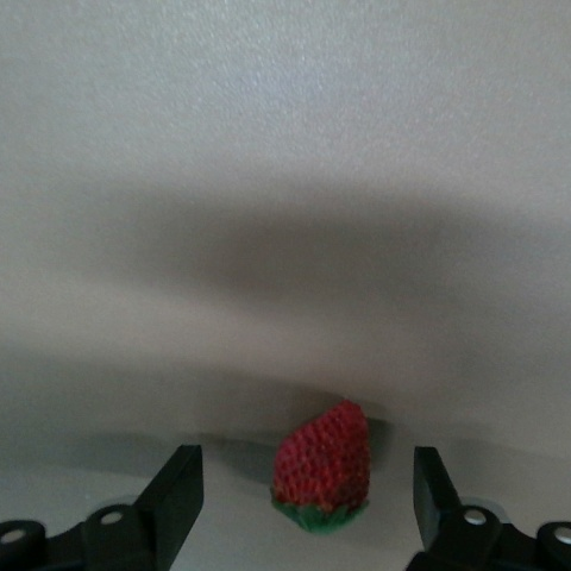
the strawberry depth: 0.133 m
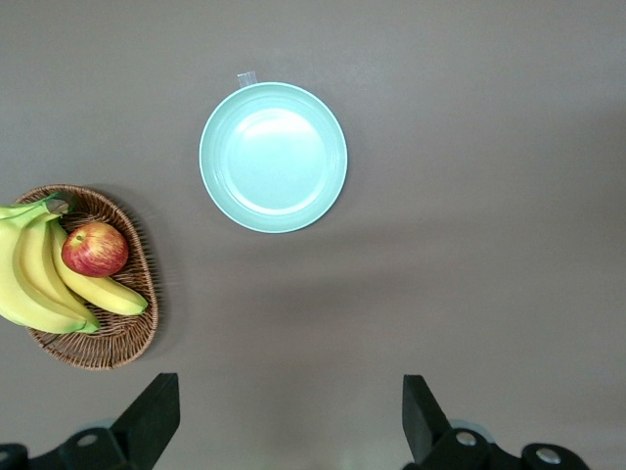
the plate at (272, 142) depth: 0.516 m
